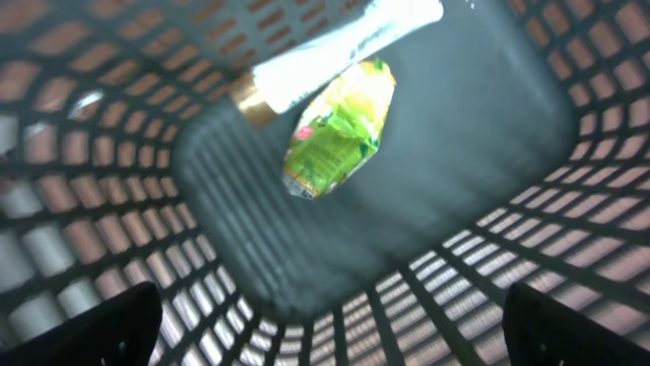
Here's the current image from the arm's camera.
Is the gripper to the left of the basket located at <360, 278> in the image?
Yes
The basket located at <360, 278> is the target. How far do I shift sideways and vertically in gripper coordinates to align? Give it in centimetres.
Right: 3.3 centimetres, down: 15.2 centimetres
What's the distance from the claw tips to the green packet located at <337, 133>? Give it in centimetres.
~19.0 centimetres
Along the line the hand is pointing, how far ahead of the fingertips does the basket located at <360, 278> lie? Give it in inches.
~7.0 inches
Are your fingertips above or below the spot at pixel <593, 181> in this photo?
Below
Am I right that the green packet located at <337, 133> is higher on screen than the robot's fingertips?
Yes
